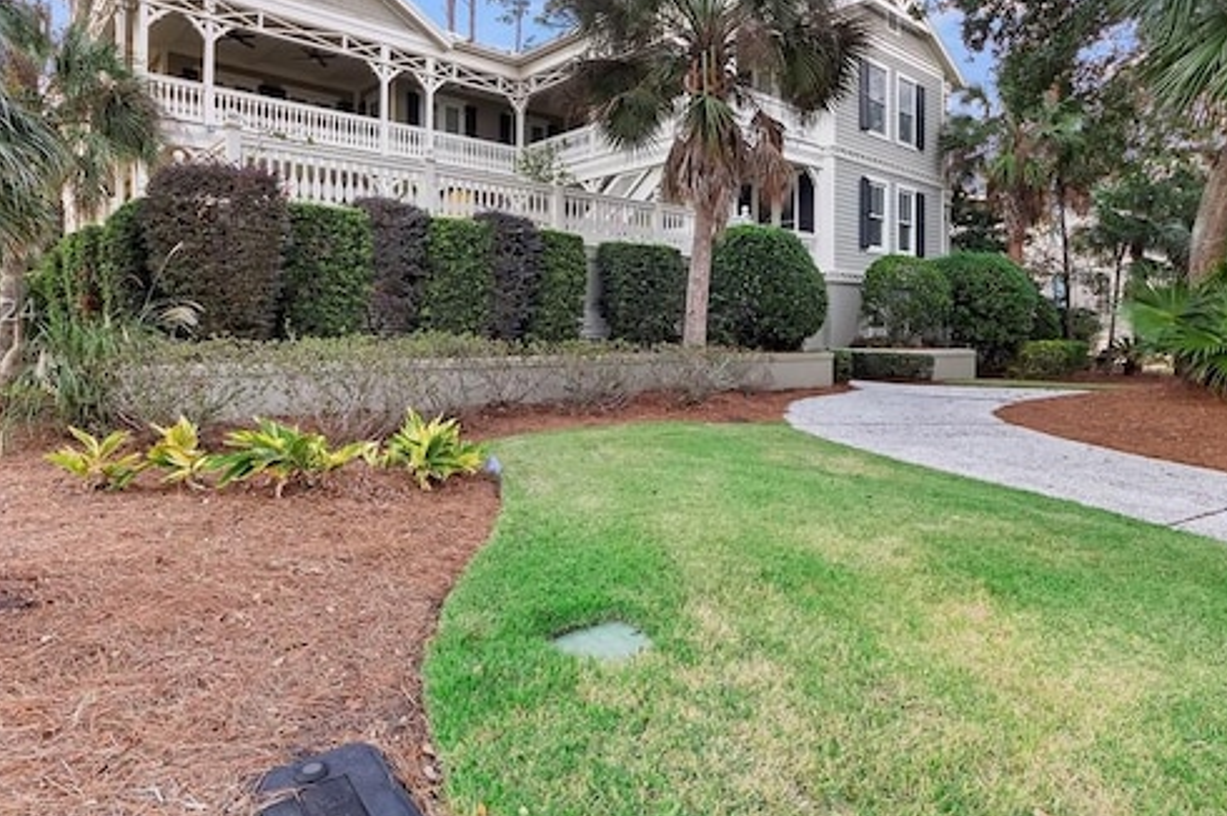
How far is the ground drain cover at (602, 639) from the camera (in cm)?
277.7
